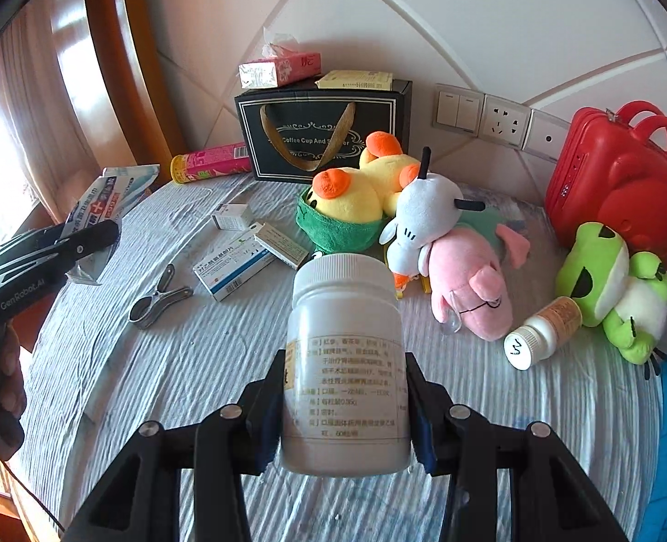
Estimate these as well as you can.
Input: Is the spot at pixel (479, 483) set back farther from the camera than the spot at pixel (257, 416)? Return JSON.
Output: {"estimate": false}
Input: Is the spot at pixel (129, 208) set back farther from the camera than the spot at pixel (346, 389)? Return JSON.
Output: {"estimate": true}
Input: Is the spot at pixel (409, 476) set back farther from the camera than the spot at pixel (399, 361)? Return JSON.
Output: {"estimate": true}
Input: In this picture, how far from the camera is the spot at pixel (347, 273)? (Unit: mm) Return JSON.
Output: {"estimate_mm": 99}
